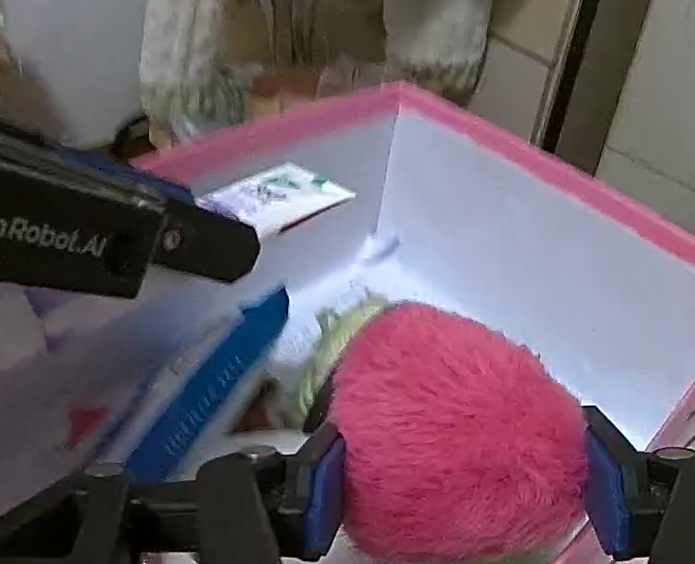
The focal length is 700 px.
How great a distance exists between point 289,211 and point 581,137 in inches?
41.67

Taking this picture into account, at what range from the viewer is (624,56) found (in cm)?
93.1

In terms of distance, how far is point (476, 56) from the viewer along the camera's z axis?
117.7 cm

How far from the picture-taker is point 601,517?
107 millimetres

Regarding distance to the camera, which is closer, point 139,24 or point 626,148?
point 626,148

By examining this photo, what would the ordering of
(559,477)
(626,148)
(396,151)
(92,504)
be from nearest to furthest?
(92,504), (559,477), (396,151), (626,148)

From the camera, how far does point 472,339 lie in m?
0.138

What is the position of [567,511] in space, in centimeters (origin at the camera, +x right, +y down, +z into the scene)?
(4.1, 4.4, 12.4)

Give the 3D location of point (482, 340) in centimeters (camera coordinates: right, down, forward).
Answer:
(2.7, 1.2, 13.8)

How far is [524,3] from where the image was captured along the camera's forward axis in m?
1.095

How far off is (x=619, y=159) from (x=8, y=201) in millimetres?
975

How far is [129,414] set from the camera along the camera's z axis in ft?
0.774

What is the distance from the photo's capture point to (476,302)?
1.208 feet

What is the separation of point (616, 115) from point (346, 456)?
3.074 feet

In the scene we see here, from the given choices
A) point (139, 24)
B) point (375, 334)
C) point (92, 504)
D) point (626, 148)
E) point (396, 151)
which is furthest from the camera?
point (139, 24)

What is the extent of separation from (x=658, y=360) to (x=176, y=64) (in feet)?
2.710

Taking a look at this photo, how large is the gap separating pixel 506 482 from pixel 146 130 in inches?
62.68

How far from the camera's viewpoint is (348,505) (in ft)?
0.425

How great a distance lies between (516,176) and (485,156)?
19 millimetres

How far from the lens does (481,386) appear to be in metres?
0.129

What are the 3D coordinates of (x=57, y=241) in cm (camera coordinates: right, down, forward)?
(-5.1, -0.7, 11.7)

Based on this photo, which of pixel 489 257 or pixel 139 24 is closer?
pixel 489 257
